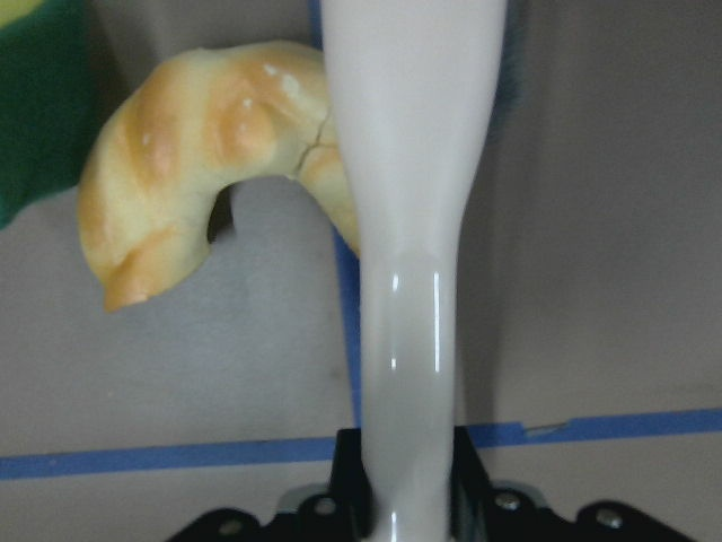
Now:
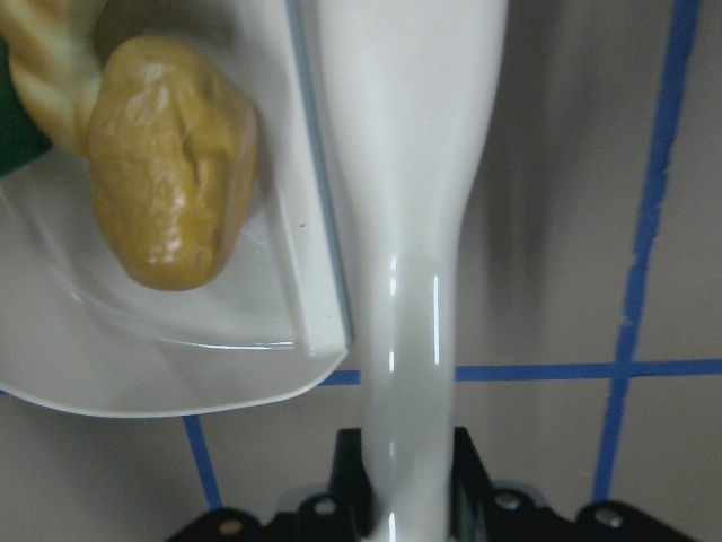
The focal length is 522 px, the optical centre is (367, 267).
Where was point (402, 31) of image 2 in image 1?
moved
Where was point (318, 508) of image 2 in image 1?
on the gripper
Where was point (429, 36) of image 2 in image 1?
moved
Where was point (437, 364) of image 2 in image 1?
moved
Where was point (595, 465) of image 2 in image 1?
out of view
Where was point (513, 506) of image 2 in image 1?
on the gripper
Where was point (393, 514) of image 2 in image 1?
moved
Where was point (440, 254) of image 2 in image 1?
moved
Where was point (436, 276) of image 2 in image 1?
moved
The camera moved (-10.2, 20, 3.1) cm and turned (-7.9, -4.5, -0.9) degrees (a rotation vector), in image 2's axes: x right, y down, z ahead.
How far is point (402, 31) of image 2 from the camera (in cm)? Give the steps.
Match in image 1: it moved, so can't triangulate
Depth ≈ 10.9 cm
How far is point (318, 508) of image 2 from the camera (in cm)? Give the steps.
Match in image 1: it moves with the camera, so can't triangulate
Depth ≈ 11.1 cm
